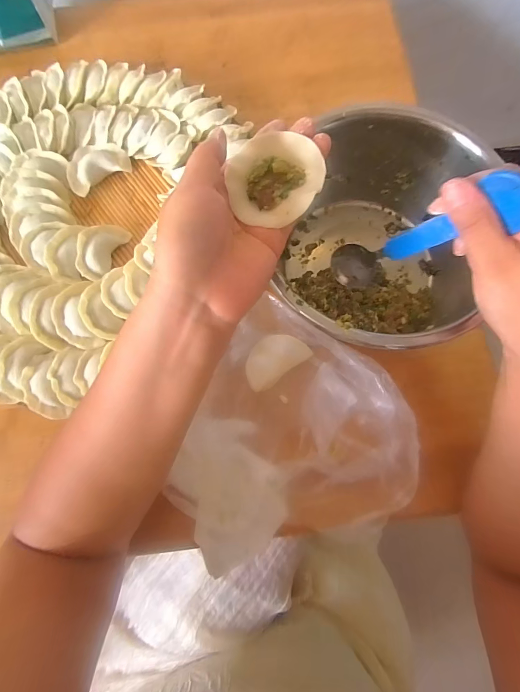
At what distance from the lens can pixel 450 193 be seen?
0.199 metres

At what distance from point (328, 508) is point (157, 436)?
16.5cm

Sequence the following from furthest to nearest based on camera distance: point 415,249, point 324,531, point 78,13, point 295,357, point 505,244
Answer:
point 78,13, point 295,357, point 324,531, point 415,249, point 505,244

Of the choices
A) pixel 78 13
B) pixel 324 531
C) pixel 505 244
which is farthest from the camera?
pixel 78 13

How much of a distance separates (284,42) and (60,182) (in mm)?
330

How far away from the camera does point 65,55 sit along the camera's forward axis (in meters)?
0.445

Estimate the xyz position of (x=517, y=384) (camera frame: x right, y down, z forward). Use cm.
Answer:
(16.9, 2.5, 22.5)

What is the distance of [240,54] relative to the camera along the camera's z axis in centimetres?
43.6

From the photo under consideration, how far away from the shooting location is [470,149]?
0.294 meters

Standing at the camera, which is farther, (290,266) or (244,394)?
(290,266)

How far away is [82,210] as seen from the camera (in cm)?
36.8

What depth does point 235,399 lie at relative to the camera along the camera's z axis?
324 millimetres

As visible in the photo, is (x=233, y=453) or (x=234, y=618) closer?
(x=233, y=453)

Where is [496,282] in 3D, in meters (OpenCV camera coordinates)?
(0.138, -0.037, 0.201)

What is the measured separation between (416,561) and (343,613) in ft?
0.653

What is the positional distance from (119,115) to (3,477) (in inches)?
15.35

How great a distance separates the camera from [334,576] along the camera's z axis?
1.446 ft

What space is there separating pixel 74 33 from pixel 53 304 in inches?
15.38

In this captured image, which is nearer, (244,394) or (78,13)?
(244,394)

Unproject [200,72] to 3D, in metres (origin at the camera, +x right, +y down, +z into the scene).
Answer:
(-0.074, -0.342, 0.429)

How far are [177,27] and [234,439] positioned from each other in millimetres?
526

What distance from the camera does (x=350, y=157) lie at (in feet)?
1.124

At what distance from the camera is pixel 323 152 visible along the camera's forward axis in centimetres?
22.5
